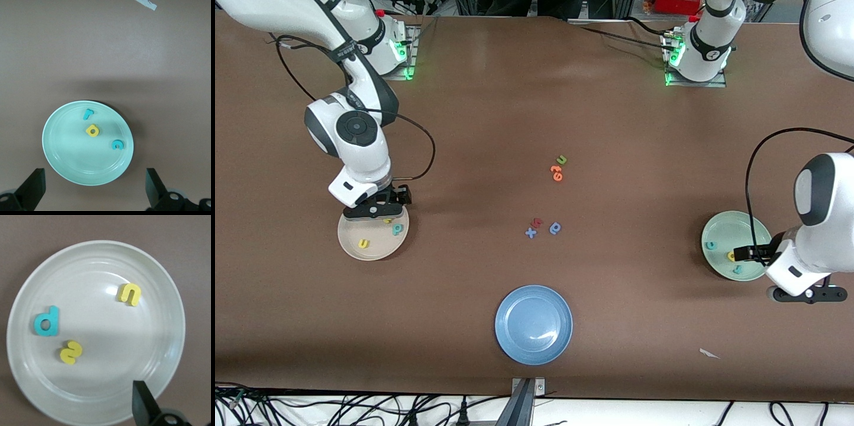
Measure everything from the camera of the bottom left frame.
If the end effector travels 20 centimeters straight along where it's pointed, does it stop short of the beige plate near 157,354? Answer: No
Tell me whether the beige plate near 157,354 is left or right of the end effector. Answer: Right, no doubt.
